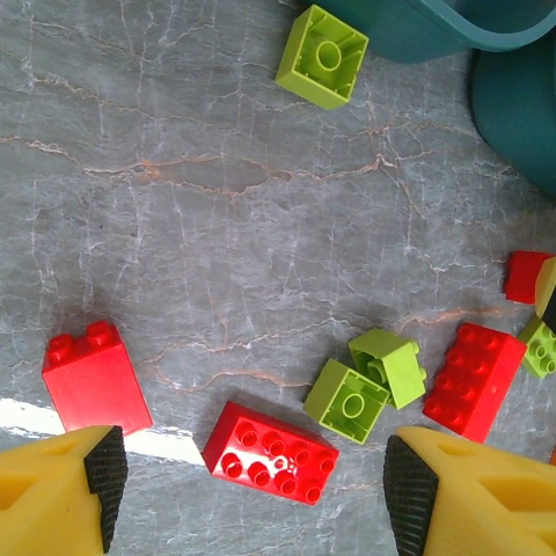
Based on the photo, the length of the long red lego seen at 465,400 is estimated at 6.1 cm.
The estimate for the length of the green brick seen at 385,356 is 4.2 cm.
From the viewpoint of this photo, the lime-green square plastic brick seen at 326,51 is 20.8 cm away.
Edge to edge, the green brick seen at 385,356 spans 3.0 cm.
